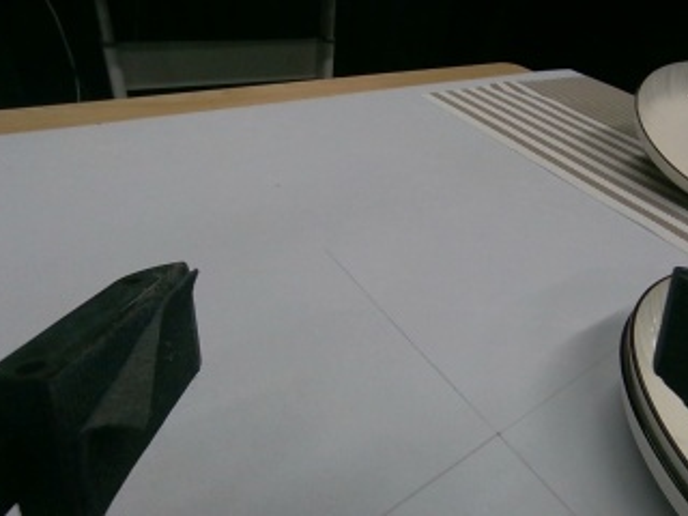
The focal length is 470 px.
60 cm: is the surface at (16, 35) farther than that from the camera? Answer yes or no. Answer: Yes
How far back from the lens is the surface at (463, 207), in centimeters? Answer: 31.9 cm
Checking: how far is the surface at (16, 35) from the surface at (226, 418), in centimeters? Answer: 160.0 cm
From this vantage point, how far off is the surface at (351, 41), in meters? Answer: 1.600 m
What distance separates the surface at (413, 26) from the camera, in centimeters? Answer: 147.9 cm
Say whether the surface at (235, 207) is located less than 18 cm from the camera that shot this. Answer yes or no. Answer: No
